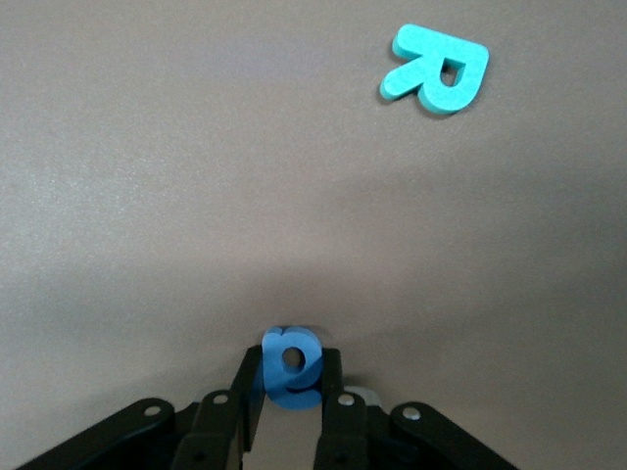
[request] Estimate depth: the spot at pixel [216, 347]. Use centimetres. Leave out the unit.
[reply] 15.6
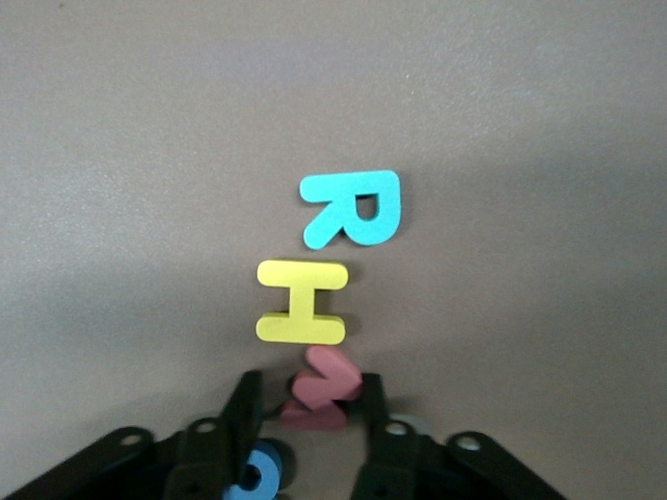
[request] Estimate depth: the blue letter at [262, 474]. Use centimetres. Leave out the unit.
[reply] 15.3
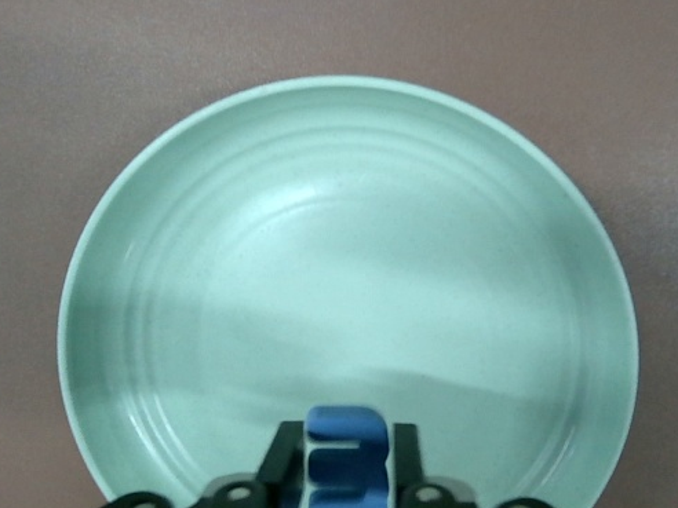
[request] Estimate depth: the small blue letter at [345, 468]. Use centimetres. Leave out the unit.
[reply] 14.5
